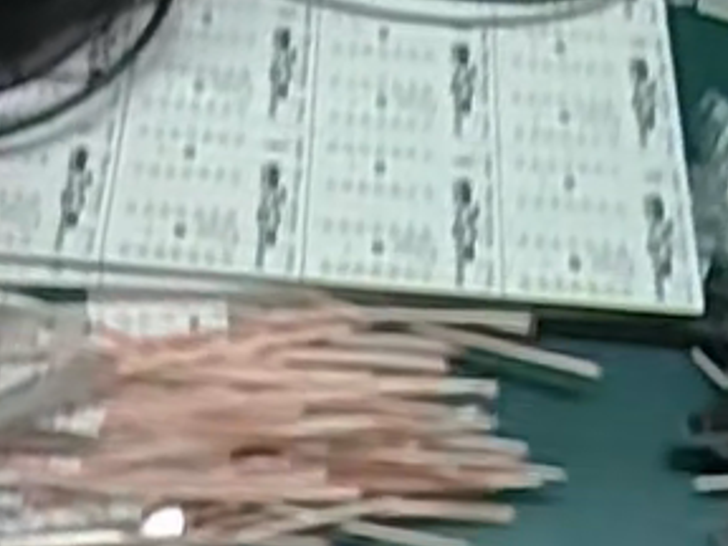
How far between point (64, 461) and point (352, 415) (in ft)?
0.25

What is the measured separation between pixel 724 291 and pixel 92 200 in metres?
0.19

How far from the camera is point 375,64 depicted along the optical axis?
0.48m

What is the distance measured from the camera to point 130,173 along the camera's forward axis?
448 millimetres

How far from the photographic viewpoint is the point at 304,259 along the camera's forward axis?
0.44 metres

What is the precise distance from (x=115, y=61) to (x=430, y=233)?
11.3cm

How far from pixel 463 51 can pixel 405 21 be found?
23 mm

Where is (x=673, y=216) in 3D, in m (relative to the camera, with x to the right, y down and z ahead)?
(0.091, -0.017, 0.457)

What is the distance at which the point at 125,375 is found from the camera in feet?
1.30

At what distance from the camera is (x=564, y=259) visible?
0.45m

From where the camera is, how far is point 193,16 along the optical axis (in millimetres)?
486

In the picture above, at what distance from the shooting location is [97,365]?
39.7cm

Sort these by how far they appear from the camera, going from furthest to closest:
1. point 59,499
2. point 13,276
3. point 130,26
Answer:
point 130,26
point 13,276
point 59,499

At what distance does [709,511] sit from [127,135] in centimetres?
19.8

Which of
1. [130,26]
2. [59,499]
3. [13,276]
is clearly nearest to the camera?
[59,499]

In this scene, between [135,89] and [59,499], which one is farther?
[135,89]

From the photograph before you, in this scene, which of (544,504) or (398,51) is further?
(398,51)

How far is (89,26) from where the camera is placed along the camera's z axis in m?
0.47

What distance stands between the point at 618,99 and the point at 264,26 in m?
0.11

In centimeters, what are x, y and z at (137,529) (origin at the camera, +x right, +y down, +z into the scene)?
(-5.8, 6.6, 39.1)

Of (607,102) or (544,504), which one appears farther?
(607,102)

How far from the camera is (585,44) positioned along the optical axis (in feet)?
1.63

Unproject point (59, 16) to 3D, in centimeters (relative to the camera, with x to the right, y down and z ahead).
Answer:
(-9.3, -7.8, 46.0)
